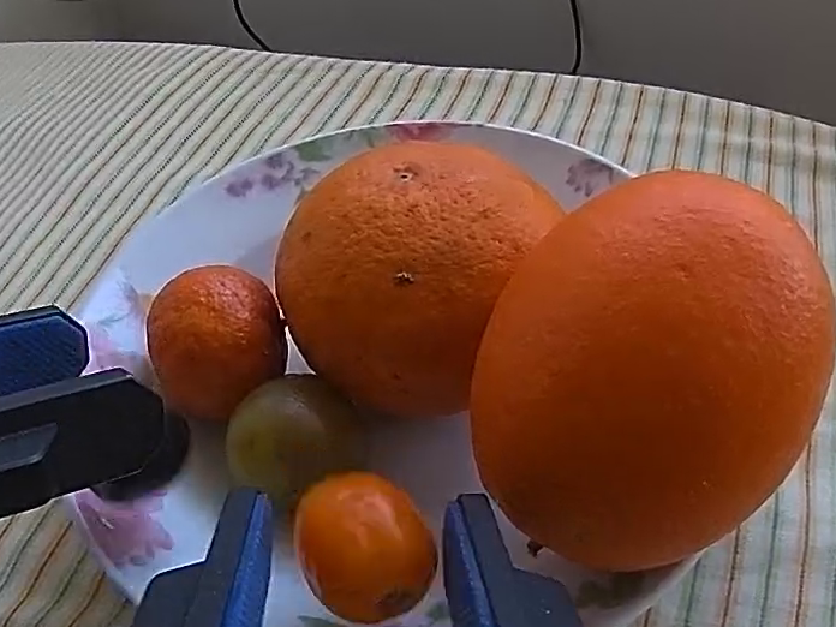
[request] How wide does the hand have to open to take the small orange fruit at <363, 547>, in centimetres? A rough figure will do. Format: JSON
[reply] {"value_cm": 2}
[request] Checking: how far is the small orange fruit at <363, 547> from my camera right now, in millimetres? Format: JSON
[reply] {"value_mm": 113}
